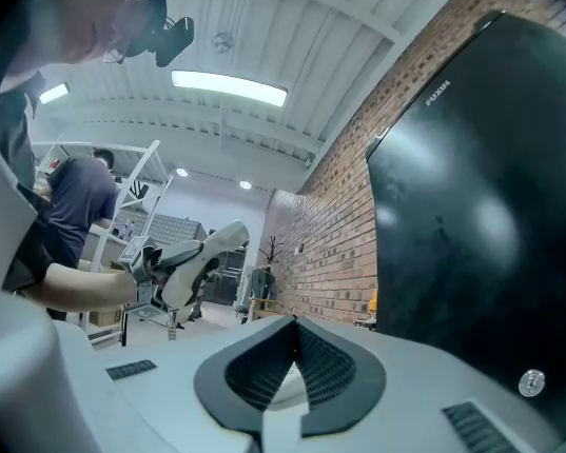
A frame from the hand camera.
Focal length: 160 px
Operator: How far from the camera would you say the spot at [425, 144] is?
[a] 0.5 feet [b] 0.8 feet
Robot: a
Operator: How far from the camera would you say the spot at [427, 229] is?
[a] 0.3 feet [b] 1.6 feet [c] 0.5 feet [d] 0.9 feet
Robot: c
Operator: How far from the camera would you say the spot at [231, 188] is?
[a] 19.6 feet [b] 9.7 feet [c] 39.7 feet
Robot: a
Operator: How far from the camera would you say the spot at [239, 269] is?
[a] 5.4 feet [b] 10.3 feet [c] 19.6 feet [d] 37.2 feet
Robot: c
